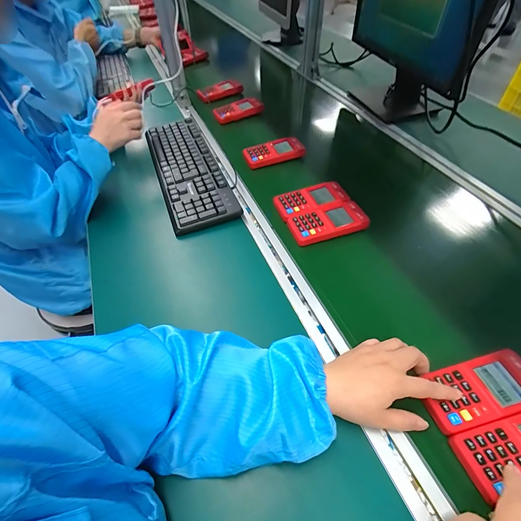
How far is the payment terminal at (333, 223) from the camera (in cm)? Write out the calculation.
Edges: (291, 233), (364, 213)
True size ~ 13.9 cm
Apparent size = sqrt((364 - 291)**2 + (233 - 213)**2) = 76 px
Focal length ~ 310 px
Depth = focal length * true size / apparent size = 310 * 13.9 / 76 = 56.7 cm
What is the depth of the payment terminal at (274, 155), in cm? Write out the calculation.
Edges: (245, 160), (303, 144)
True size ~ 14.1 cm
Apparent size = sqrt((303 - 245)**2 + (160 - 144)**2) = 60 px
Depth = focal length * true size / apparent size = 310 * 14.1 / 60 = 72.8 cm
